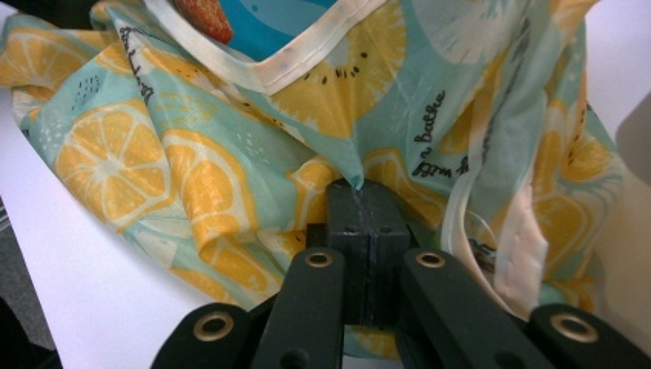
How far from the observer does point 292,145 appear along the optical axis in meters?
0.12

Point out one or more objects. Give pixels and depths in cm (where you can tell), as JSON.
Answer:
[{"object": "cloth bag", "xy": [154, 154], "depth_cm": 12.3}, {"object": "pouch", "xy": [284, 23]}]

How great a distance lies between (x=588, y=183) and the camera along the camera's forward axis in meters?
0.08

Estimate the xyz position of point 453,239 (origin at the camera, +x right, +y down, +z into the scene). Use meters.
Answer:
(0.034, 0.014, 0.088)

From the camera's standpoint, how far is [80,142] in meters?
0.13

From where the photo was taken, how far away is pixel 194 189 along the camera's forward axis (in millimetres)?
96

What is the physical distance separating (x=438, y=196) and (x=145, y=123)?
11.1cm

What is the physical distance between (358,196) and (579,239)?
0.193 ft

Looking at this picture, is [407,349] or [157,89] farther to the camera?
[157,89]

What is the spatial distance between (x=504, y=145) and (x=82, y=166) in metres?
0.14

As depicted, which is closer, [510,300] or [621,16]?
[510,300]

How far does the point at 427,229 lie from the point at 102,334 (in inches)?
4.84

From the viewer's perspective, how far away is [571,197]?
0.276 ft

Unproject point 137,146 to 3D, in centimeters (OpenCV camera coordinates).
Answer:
(-7.0, -1.4, 12.4)

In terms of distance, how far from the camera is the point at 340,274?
66 mm

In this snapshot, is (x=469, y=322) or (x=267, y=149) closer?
(x=469, y=322)

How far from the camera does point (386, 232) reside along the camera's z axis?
8.0 centimetres

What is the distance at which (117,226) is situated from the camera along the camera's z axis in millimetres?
110
